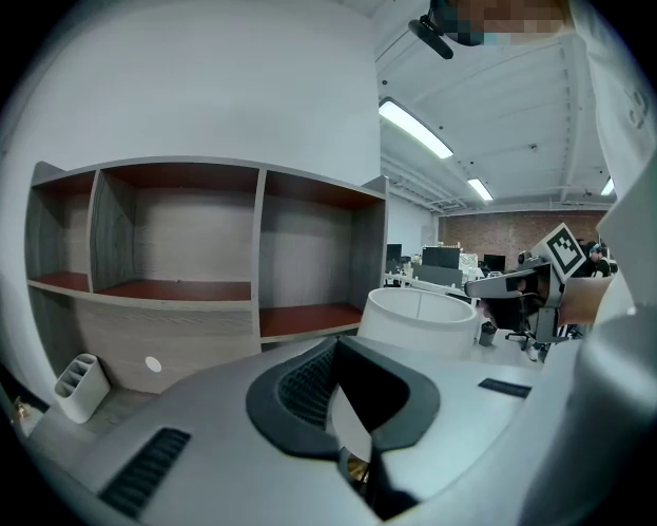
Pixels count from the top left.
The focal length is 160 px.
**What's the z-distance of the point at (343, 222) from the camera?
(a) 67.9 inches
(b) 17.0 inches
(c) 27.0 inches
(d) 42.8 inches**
(b)

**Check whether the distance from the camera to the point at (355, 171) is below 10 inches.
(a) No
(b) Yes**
(a)

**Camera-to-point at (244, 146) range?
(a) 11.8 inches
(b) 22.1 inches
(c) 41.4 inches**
(a)

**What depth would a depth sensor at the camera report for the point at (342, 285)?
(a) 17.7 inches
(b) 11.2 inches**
(a)

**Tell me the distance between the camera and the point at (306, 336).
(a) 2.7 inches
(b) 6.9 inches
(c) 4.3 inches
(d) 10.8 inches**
(d)

